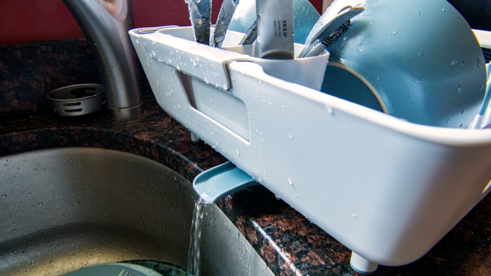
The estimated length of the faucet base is 0.049 metres.
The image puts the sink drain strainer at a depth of 0.586 metres.
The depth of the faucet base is 0.609 metres.
